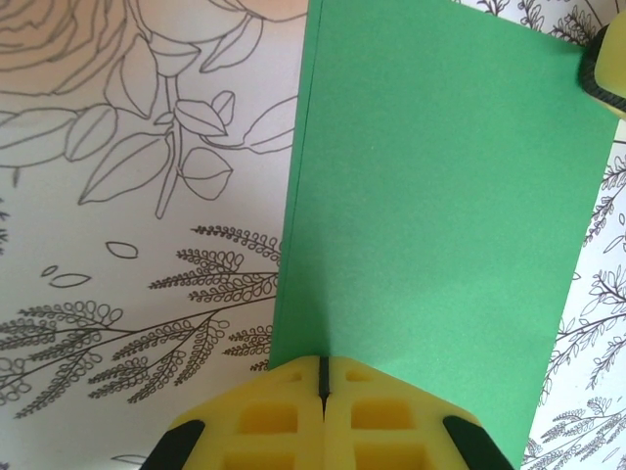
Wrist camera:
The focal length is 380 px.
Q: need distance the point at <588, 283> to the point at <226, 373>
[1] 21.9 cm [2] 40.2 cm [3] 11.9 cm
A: 3
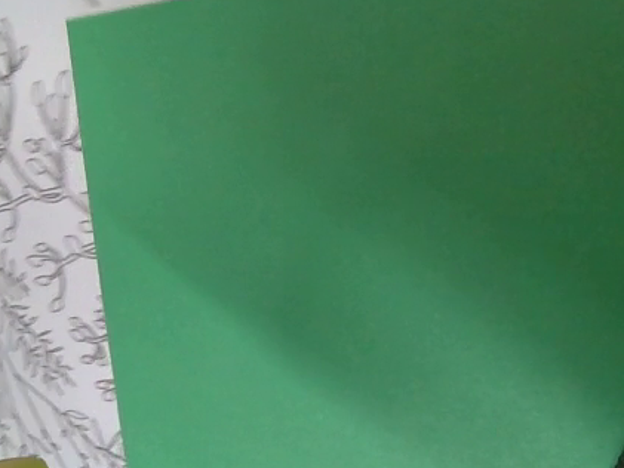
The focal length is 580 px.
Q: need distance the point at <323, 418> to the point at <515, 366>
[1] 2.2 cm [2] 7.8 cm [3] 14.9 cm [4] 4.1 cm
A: 4
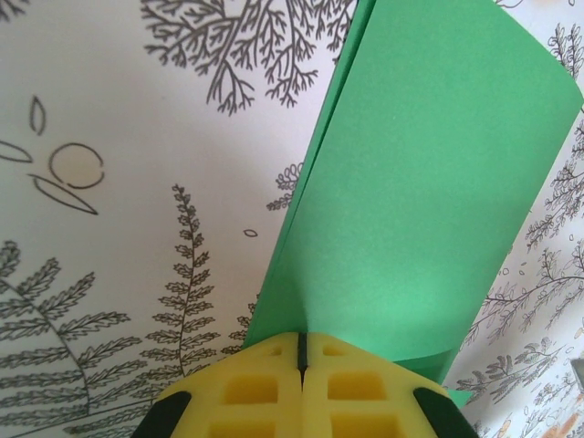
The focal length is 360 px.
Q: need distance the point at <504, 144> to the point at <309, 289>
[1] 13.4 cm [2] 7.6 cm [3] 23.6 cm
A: 2
